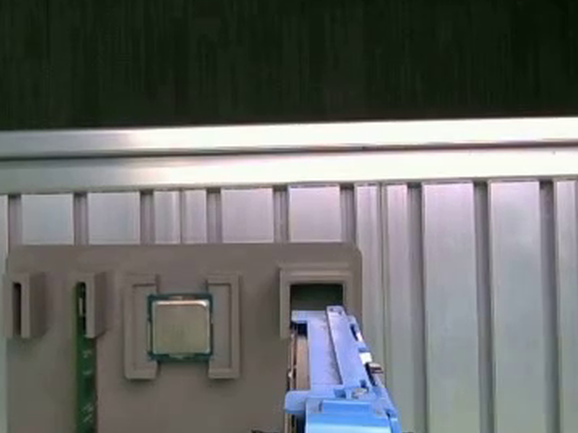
[request] Give me the depth of the surface at (169,409).
[a] 37.1 cm
[b] 7.4 cm
[c] 21.6 cm
[d] 12.6 cm
[reply] [a]
[request] What distance is there between the surface at (169,409) and the surface at (374,107)?
[a] 185.4 cm
[b] 21.8 cm
[c] 90.9 cm
[d] 44.6 cm
[reply] [c]
[request] From the camera's point of view, is the surface at (374,107) or the surface at (559,224) farther away?
[a] the surface at (559,224)
[b] the surface at (374,107)
[reply] [b]
